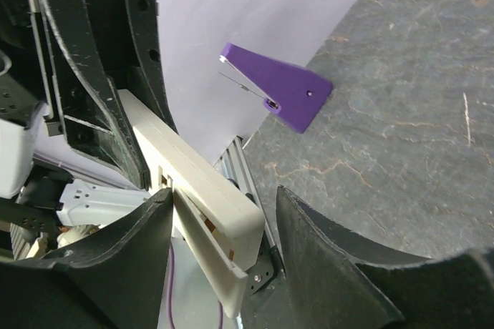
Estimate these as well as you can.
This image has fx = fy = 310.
- the purple clip side relative to gripper (left/right): right
- the thin white cover plate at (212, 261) lateral displacement from the jaws (millimeters; use signs: + is right): -5
- the purple clip along-axis offset from fingertips (millimeters): 361
